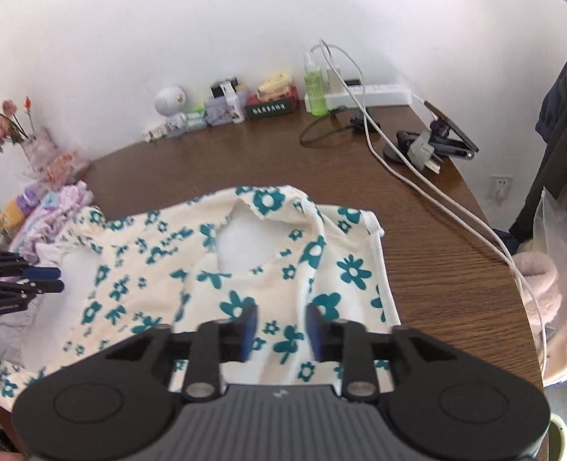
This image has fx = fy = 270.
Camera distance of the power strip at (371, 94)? Approximately 18.5 in.
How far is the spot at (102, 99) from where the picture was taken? Approximately 26.0 in.
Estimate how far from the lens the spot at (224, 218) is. Approximately 11.0 in.
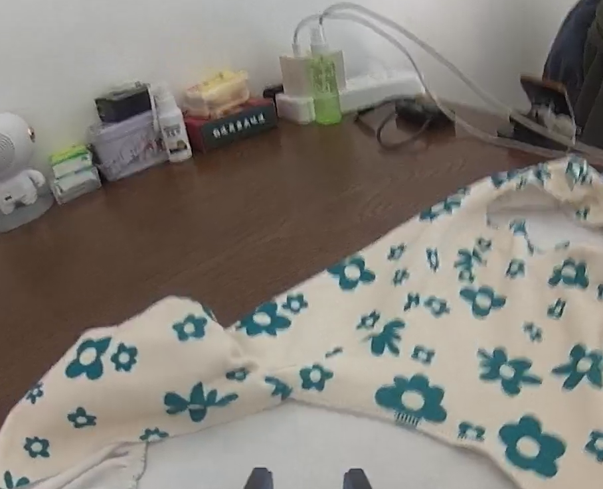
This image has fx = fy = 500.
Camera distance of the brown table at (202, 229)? Approximately 15.8 in.
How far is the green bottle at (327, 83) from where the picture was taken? Approximately 23.4 in.
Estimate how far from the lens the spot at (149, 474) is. Approximately 7.5 in.
